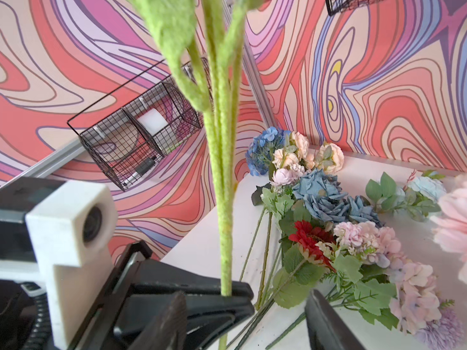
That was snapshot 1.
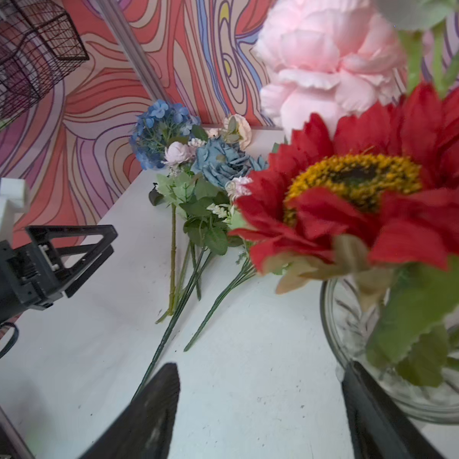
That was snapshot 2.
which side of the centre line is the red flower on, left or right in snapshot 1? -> right
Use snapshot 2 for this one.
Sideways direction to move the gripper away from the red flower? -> left
